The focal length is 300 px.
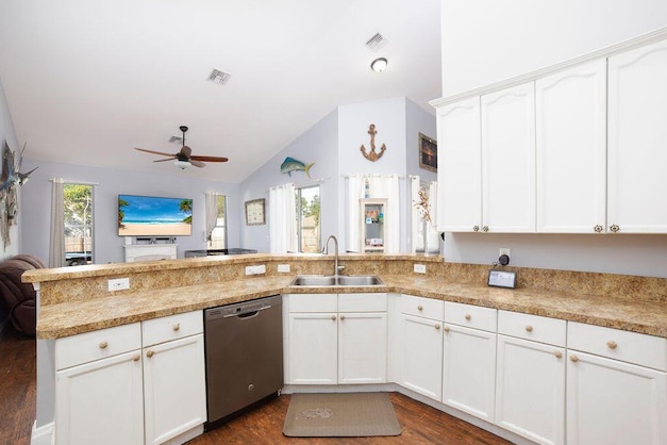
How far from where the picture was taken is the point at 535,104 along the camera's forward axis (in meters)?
1.94

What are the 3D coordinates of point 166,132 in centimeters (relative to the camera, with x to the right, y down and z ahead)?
(-287, -155, 513)

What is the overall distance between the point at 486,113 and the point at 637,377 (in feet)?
5.59

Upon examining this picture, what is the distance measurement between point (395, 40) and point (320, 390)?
3913 millimetres

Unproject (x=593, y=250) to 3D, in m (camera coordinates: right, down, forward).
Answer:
(1.71, 0.19, 1.98)

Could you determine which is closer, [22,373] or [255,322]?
[255,322]

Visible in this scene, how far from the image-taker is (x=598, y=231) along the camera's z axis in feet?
5.70

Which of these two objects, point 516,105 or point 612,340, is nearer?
point 612,340

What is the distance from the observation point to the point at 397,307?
2258 mm

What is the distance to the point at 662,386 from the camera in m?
1.36

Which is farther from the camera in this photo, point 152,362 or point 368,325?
point 368,325

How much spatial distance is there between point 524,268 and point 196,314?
2.30m

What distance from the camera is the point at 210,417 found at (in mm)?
1892

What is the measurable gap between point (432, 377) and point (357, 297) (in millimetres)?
743

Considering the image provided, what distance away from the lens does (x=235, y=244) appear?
805cm

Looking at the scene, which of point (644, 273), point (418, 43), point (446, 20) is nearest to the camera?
point (644, 273)

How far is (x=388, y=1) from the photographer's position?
10.3 ft

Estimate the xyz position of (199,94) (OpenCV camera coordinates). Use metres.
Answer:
(-1.94, -1.85, 4.31)

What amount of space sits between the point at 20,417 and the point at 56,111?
13.2ft

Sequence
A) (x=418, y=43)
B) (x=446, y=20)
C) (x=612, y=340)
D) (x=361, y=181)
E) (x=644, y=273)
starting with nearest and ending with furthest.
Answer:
(x=612, y=340) < (x=644, y=273) < (x=446, y=20) < (x=418, y=43) < (x=361, y=181)

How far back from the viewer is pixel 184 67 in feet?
12.4

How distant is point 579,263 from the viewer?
6.64 feet

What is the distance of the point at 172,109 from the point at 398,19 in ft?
11.3
